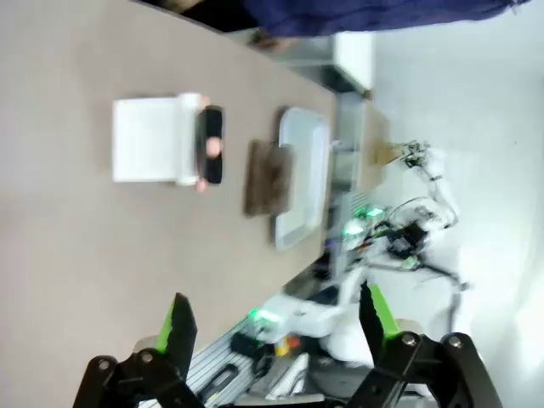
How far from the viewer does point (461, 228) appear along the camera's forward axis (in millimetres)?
3302

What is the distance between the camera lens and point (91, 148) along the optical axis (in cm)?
32.4

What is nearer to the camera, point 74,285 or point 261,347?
point 74,285

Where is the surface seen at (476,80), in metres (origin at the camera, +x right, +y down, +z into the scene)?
(2.397, -1.682, 2.898)

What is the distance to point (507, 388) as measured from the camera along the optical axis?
232.5 centimetres

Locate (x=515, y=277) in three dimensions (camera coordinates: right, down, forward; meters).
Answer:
(2.982, 0.728, 2.995)

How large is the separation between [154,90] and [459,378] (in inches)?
18.09

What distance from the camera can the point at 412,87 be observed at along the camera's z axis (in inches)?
131.07

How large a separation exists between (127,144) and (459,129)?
149.01 inches

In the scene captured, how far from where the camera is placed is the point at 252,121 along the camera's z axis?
626mm

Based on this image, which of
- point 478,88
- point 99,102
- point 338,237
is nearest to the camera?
point 99,102

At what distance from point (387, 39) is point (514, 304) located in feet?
12.45

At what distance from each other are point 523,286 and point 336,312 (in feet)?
11.08

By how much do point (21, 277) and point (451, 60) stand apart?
417.8 cm

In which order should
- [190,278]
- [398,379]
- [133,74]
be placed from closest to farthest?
1. [398,379]
2. [133,74]
3. [190,278]

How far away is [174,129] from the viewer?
356 millimetres

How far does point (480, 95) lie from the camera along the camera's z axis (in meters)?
2.92

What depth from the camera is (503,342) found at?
298.8 cm

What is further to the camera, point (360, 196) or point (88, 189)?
point (360, 196)

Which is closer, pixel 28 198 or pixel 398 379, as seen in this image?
pixel 398 379

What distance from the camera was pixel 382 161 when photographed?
247.9 centimetres

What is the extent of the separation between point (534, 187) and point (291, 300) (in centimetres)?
353.1

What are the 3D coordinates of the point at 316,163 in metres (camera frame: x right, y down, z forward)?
(0.125, -0.181, 0.977)
